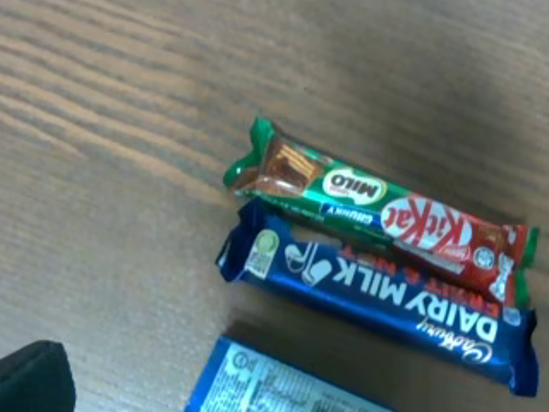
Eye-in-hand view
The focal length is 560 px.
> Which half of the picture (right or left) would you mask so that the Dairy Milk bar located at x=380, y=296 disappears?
right
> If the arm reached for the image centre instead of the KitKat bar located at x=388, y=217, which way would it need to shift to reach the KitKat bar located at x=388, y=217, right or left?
right
